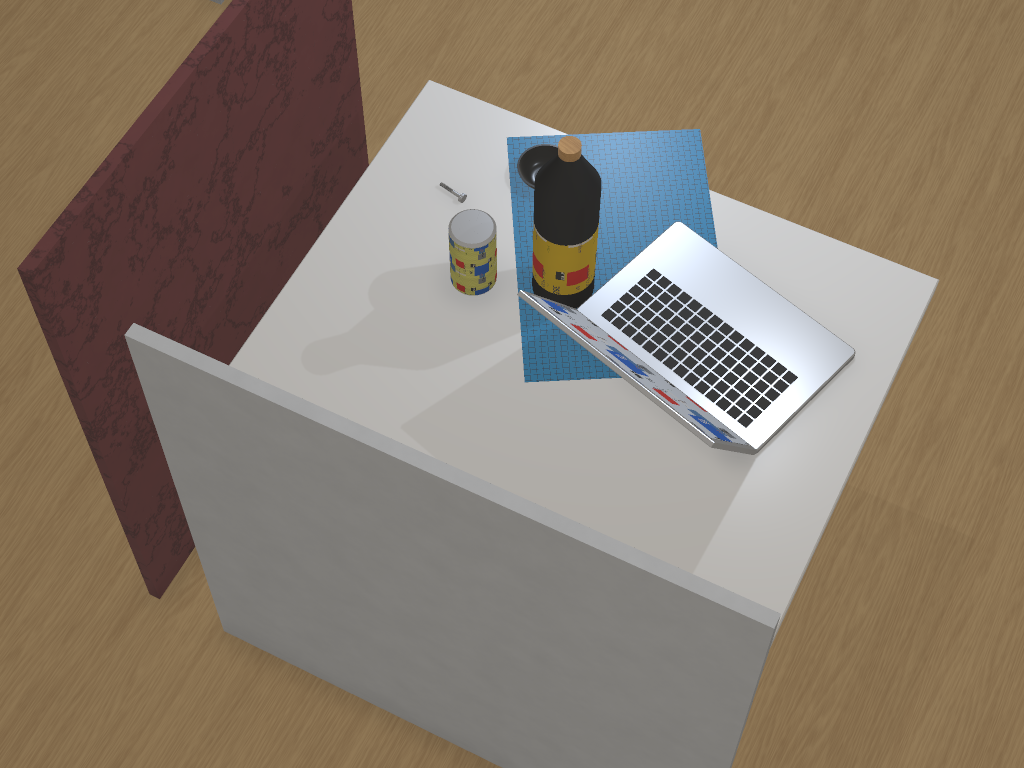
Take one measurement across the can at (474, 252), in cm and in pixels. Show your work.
True span ≈ 6.4 cm
Endpoints: (449, 252), (496, 252)
Span in pixels = 496 - 449 = 47 px
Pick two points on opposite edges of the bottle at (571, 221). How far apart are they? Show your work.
True span ≈ 8.5 cm
Endpoints: (534, 219), (598, 224)
Span in pixels = √((598 - 534)² + (224 - 219)²) = 64 px
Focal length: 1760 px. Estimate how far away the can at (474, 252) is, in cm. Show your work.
Distance from the camera = focal length · true span / span in pixels = 1760 · 6.4 / 47 = 239.7 cm
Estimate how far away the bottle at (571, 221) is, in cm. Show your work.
Distance from the camera = focal length · true span / span in pixels = 1760 · 8.5 / 64 = 233.8 cm
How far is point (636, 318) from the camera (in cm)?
244.9
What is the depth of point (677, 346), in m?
2.426
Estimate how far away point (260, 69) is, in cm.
245.8
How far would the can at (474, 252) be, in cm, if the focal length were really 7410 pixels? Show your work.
Distance from the camera = focal length · true span / span in pixels = 7410 · 6.4 / 47 = 1009.0 cm
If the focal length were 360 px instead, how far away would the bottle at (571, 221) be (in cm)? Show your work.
Distance from the camera = focal length · true span / span in pixels = 360 · 8.5 / 64 = 47.8 cm
